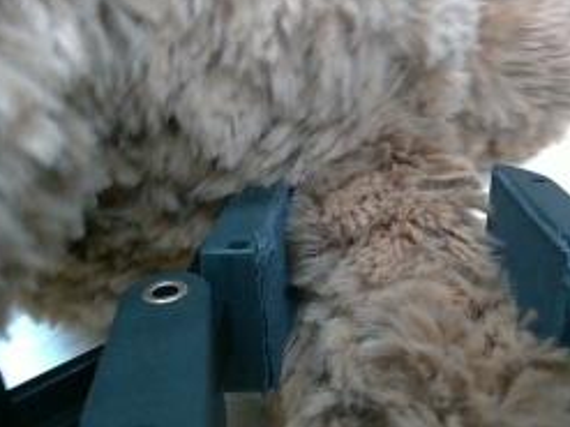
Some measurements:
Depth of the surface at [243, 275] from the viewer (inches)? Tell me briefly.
In this image, the depth of the surface at [243, 275] is roughly 3.2 inches.
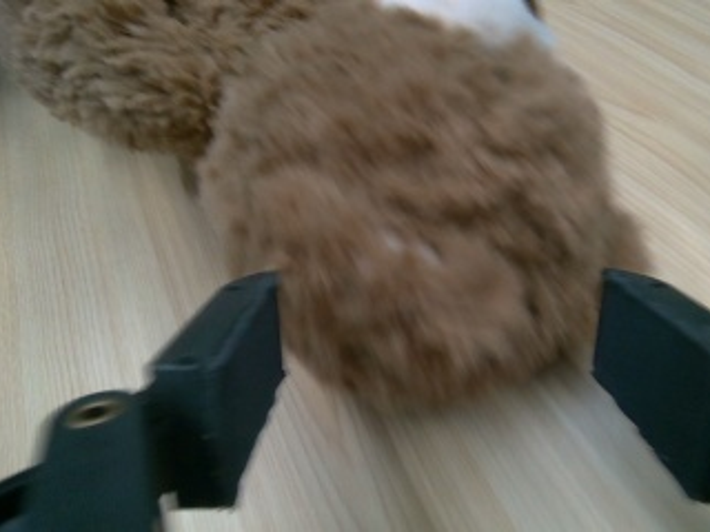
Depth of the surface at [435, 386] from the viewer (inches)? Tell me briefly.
In this image, the depth of the surface at [435, 386] is roughly 5.8 inches.
